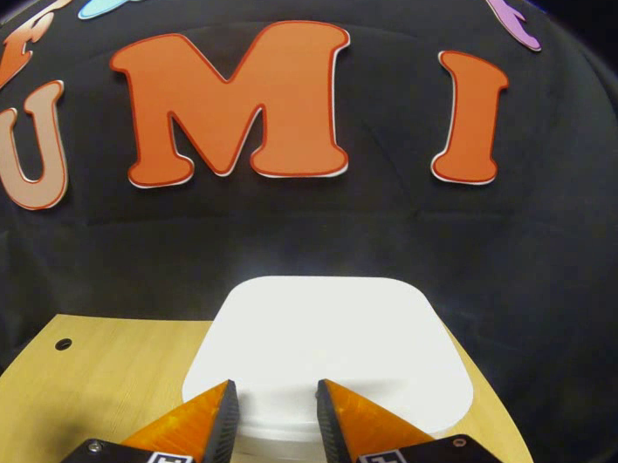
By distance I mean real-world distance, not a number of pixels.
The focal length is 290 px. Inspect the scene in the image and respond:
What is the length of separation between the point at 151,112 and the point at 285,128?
0.196 metres

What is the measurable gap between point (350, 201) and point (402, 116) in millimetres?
180

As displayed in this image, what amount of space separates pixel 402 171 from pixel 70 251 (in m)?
0.655

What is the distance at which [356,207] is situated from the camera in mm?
453

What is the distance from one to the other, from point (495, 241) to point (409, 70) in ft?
1.388

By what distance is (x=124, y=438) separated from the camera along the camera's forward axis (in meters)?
0.238

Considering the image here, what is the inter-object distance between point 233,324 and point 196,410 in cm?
12.1

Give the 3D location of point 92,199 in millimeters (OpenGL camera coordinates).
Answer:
(-368, 79, -380)

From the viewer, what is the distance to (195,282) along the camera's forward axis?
49.5 centimetres

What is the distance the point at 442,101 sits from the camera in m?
0.375

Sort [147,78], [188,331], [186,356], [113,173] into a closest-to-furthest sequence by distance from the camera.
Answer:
1. [147,78]
2. [113,173]
3. [186,356]
4. [188,331]

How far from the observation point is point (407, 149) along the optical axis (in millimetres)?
413

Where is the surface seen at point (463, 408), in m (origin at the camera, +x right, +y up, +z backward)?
(0.105, -0.120, -0.125)

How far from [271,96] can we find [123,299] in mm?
542

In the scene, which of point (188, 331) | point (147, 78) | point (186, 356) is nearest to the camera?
point (147, 78)

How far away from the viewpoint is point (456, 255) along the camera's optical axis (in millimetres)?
530

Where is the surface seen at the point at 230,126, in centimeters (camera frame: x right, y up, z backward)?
(-10.4, 16.9, -36.0)

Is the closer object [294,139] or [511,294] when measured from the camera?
[294,139]

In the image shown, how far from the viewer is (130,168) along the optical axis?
1.201 ft

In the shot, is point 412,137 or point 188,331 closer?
point 412,137

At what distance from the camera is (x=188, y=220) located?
0.428m

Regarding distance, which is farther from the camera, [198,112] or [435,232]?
[435,232]

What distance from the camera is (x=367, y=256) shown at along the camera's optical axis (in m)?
0.506
